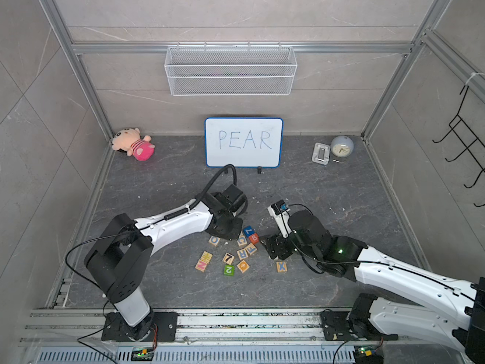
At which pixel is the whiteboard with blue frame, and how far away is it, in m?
(247, 142), 1.048 m
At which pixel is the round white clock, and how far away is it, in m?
(342, 146), 1.095 m
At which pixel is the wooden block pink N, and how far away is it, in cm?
(201, 266), 85.5 cm
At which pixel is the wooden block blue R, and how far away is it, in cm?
(242, 254), 87.3 cm
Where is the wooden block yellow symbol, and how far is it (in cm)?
(206, 256), 86.9 cm
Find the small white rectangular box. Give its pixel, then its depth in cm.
(320, 153), 114.4 cm
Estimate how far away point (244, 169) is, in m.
1.111
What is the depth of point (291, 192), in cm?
104.0
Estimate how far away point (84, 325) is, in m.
0.765
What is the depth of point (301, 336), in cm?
74.5
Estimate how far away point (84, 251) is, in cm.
89.7
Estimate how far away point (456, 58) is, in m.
0.771
